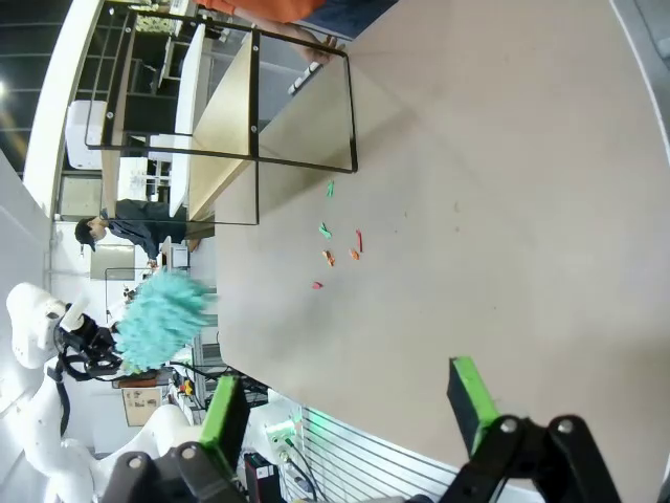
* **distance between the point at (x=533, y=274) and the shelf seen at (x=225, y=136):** 0.454 meters
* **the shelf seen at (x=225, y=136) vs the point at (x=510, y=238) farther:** the shelf seen at (x=225, y=136)
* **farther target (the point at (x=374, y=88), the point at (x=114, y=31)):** the point at (x=114, y=31)
